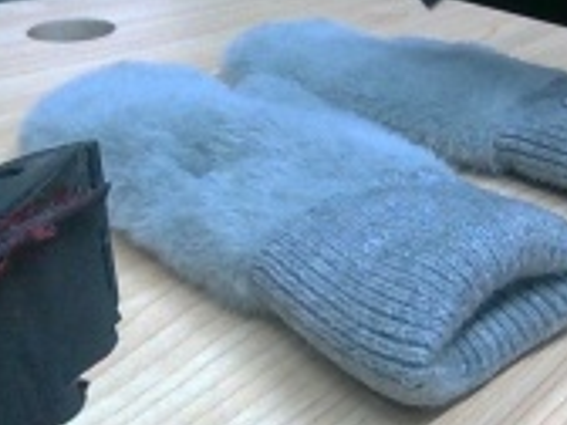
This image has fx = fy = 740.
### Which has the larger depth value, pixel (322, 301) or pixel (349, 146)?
pixel (349, 146)

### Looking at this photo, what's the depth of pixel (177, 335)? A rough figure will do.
about 21 centimeters

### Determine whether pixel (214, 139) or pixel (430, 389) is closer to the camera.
pixel (430, 389)

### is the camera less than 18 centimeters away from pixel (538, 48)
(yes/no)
no

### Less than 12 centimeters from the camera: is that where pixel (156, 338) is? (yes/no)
no

